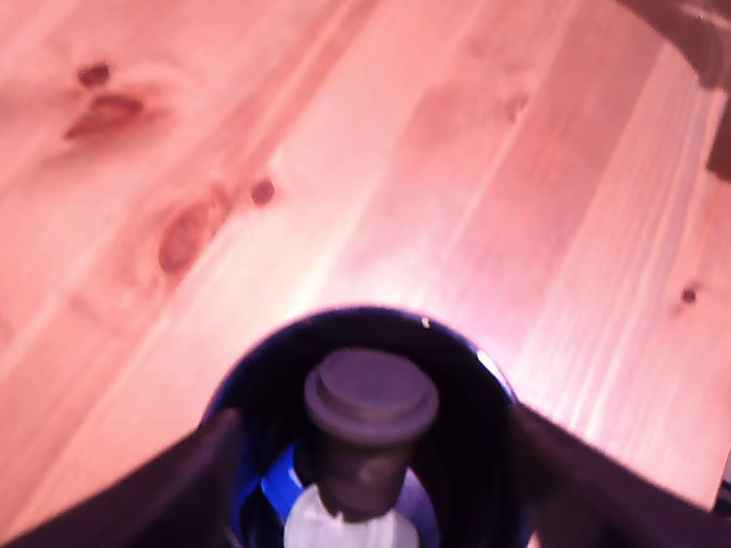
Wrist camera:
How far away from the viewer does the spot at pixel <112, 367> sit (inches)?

9.9 in

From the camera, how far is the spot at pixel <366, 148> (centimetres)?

29.6 cm

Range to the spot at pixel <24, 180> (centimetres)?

28.3 cm

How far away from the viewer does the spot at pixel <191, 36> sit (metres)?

0.318 m

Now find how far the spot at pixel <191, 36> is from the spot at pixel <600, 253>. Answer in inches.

8.8 in

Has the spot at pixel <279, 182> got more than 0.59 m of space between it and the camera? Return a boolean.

False

